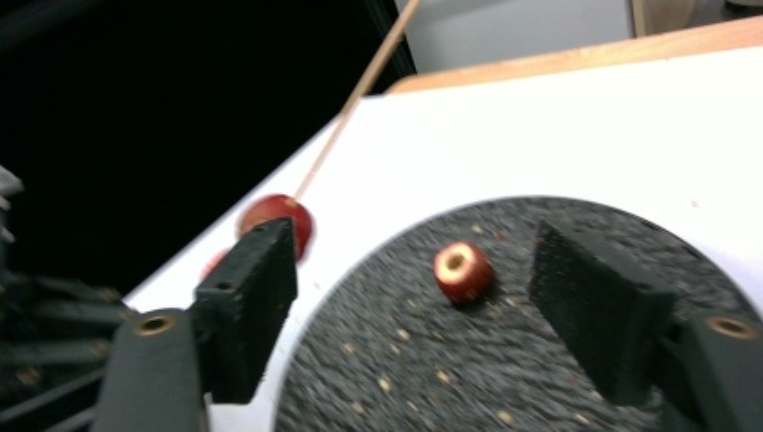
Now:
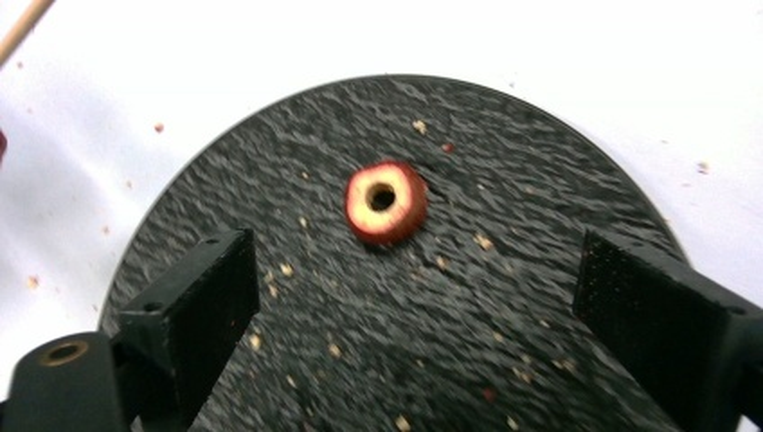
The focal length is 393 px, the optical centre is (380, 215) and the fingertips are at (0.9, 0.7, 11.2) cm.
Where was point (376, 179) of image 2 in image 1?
[452, 251]
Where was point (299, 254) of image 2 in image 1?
[413, 321]
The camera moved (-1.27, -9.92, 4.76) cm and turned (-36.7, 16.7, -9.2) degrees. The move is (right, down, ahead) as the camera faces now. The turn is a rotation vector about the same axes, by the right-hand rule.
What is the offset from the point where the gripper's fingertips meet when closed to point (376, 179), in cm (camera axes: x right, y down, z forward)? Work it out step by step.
In image 1: (452, 251)
Lens distortion: small
With the camera's turn undone = (452, 251) rotated by (36.7, -16.7, 9.2) degrees = (350, -22)
Disparity in y = -22 - 179 = -201 px
Pixels from centre = -22 - 215 = -237 px
Depth = (focal length × move down - pixels from centre × move ahead) / disparity = (393 × (-9.92) - (-237) × 4.76) / (-201) = (-3898.56 - (-1128.12)) / (-201) = -2770.44 / (-201) = 13.8 cm
Right of the camera = (x - centre x) × depth / focal length = (376 - 380) × 13.8 / 393 = -0.1 cm
Down from the camera = (y - centre y) × depth / focal length = (179 - 215) × 13.8 / 393 = -1.3 cm
Offset = (right, down, depth) - fingertips = (-0.1, -1.3, 13.8) - (0.9, 0.7, 11.2) = (-1.0, -2.0, 2.6) cm
Between the fingers? no
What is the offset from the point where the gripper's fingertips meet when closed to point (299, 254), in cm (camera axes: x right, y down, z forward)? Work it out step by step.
In image 1: (413, 321)
Lens distortion: small
With the camera's turn undone = (413, 321) rotated by (36.7, -16.7, 9.2) degrees = (296, 52)
Disparity in y = 52 - 254 = -202 px
Pixels from centre = 52 - 215 = -163 px
Depth = (focal length × move down - pixels from centre × move ahead) / disparity = (393 × (-9.92) - (-163) × 4.76) / (-202) = (-3898.56 - (-775.88)) / (-202) = -3122.68 / (-202) = 15.5 cm
Right of the camera = (x - centre x) × depth / focal length = (299 - 380) × 15.5 / 393 = -3.2 cm
Down from the camera = (y - centre y) × depth / focal length = (254 - 215) × 15.5 / 393 = 1.5 cm
Offset = (right, down, depth) - fingertips = (-3.2, 1.5, 15.5) - (0.9, 0.7, 11.2) = (-4.1, 0.8, 4.3) cm
Between the fingers? no
